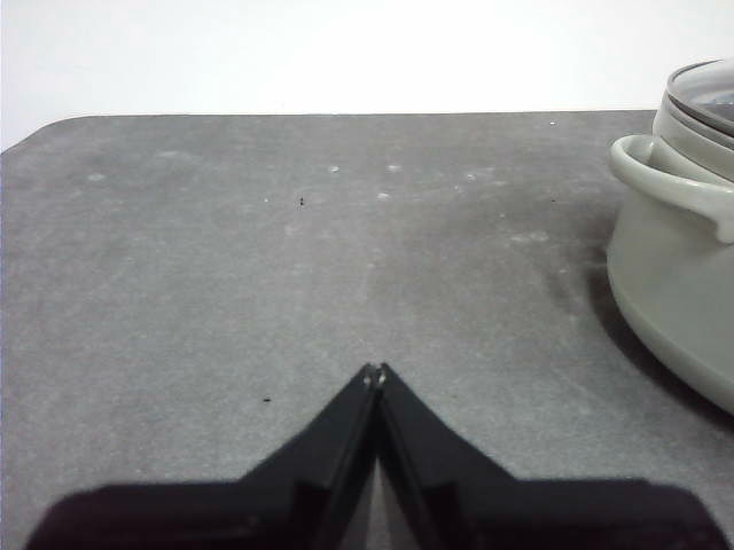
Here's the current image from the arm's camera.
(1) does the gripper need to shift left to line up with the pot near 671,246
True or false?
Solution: False.
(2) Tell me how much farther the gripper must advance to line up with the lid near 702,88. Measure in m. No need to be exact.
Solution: 0.21 m.
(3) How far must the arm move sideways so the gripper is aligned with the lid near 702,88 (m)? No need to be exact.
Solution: Right: 0.19 m.
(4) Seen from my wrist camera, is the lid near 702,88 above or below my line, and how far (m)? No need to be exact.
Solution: Up: 0.07 m.
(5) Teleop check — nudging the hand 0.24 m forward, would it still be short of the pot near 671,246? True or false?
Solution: False.
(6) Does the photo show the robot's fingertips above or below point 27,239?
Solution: Below.
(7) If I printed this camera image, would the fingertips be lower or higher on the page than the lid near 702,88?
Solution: Lower.
